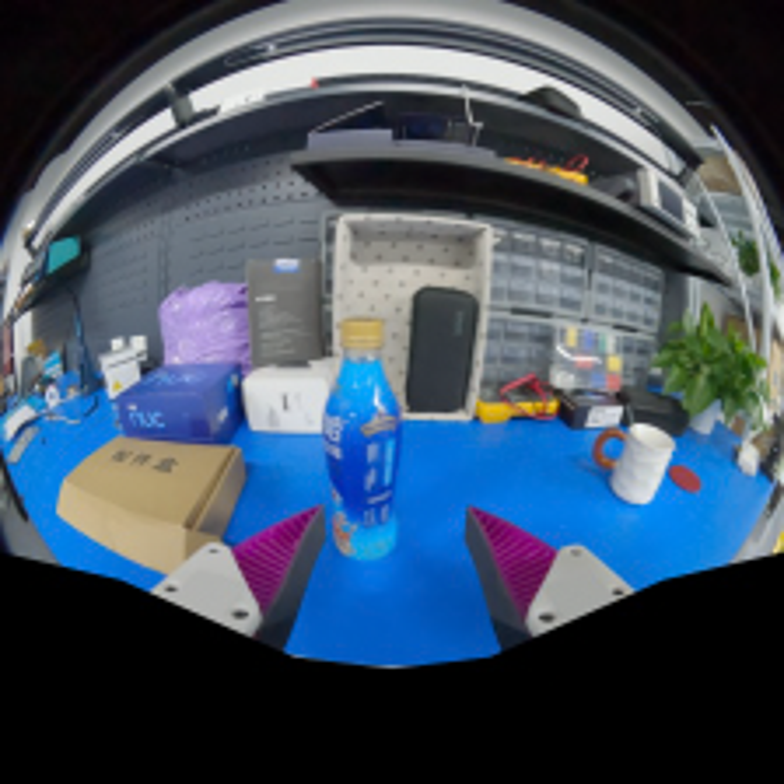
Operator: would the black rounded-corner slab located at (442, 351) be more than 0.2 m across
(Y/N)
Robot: N
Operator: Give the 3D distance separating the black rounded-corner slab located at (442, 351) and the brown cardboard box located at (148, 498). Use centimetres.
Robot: 47 cm
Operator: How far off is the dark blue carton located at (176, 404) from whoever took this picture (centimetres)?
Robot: 36 cm
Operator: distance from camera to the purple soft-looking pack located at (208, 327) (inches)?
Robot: 20 in
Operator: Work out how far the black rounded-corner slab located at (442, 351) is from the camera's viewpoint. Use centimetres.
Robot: 50 cm
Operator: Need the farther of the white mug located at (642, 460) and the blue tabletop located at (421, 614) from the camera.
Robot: The white mug
